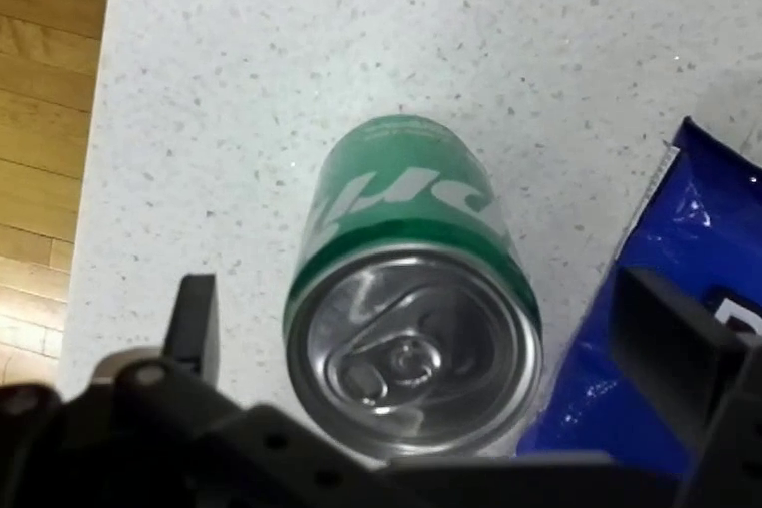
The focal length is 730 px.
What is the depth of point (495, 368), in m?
0.154
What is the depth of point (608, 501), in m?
0.087
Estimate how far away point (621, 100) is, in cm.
23.2
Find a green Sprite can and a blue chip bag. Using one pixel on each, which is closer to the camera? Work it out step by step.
Green Sprite can: at (411, 311), depth ≈ 15.2 cm
Blue chip bag: at (732, 235), depth ≈ 21.3 cm
Depths: 15.2 < 21.3
Closer to the camera: green Sprite can
